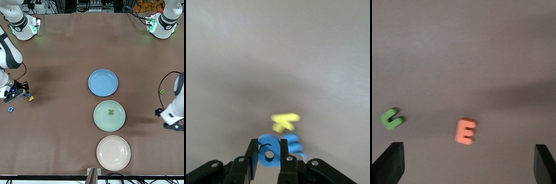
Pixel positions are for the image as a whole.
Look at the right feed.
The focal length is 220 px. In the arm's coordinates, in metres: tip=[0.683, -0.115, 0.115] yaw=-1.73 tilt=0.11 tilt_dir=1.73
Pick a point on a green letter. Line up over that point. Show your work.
Green letter: pixel (387, 118)
Going straight down, the gripper lands at: (485, 108)
Error right in the image ~ -0.132 m
Error up in the image ~ -0.014 m
Image right, in the arm's axes = (cos(yaw), sin(yaw)) = (cos(-1.73), sin(-1.73)) = (-0.159, -0.987)
Image up, in the arm's axes = (-sin(yaw), cos(yaw)) = (0.987, -0.159)
Move = error right * image right + error up * image up = -0.132 * (-0.159, -0.987) + (-0.014) * (0.987, -0.159) = (0.007, 0.133) m
New position = tip + move = (0.683, -0.115) + (0.007, 0.133) = (0.690, 0.018) m
Length of the move = sqrt(0.007**2 + 0.133**2) = 0.133 m
Lined up before moving (within 0.02 m)? 0.133 >= 0.02, so no
